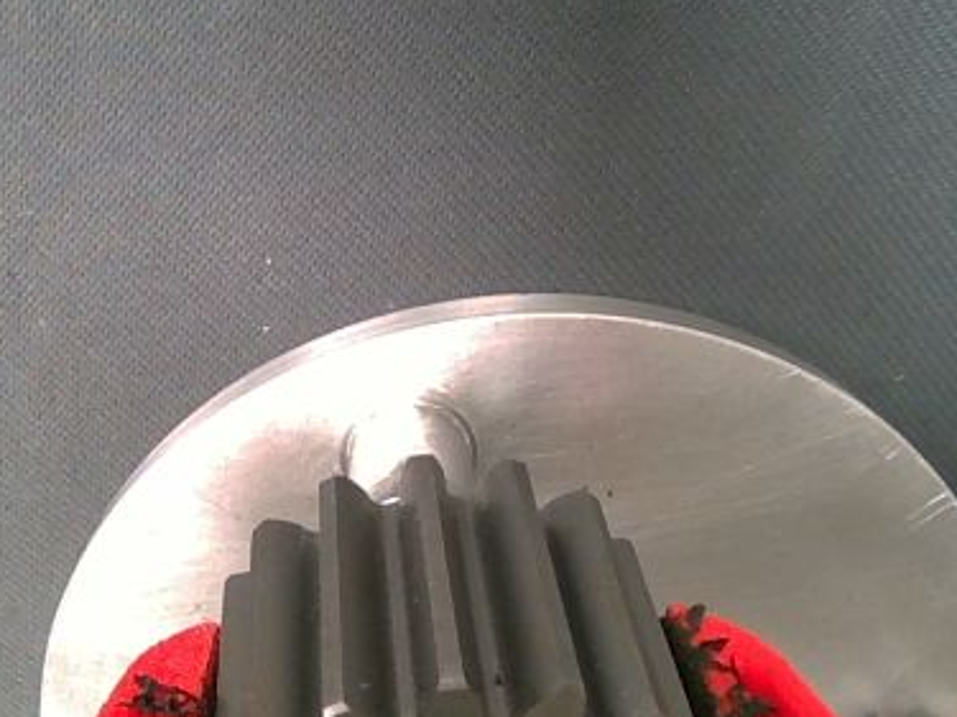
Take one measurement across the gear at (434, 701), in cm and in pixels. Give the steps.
True size ≈ 3.9 cm
Edge pixels: (218, 701), (685, 701)
Size in pixels = 685 - 218 = 467 px
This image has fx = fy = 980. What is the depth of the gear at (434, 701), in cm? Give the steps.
Distance from the camera = focal length · true size / size in pixels = 980 · 3.9 / 467 = 8.2 cm
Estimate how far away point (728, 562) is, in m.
0.126
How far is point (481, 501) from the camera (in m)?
0.090
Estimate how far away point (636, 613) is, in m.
0.083
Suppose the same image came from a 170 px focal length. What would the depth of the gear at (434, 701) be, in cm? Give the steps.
Distance from the camera = focal length · true size / size in pixels = 170 · 3.9 / 467 = 1.4 cm
